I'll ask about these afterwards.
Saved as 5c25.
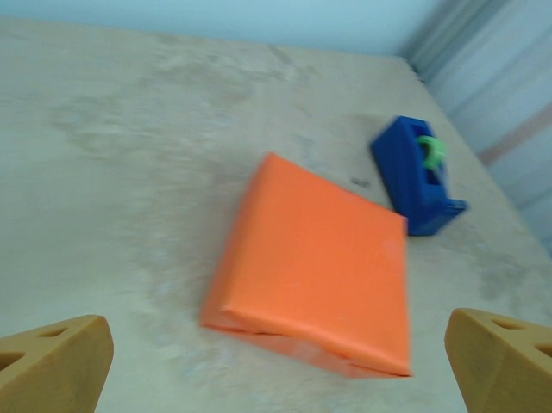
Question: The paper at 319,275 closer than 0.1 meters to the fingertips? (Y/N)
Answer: N

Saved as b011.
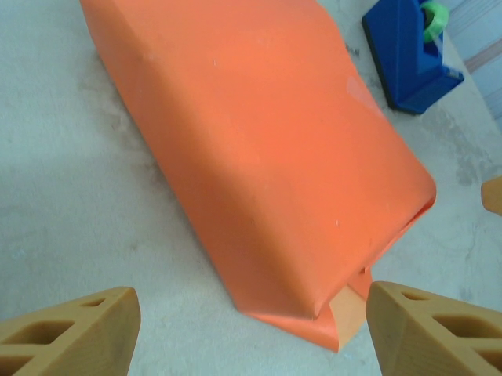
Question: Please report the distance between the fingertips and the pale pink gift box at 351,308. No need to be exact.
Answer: about 0.18 meters

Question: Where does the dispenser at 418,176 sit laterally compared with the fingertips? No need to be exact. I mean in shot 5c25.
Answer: right: 0.18 meters

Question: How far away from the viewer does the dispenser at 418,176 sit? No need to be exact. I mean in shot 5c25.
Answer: about 0.42 meters

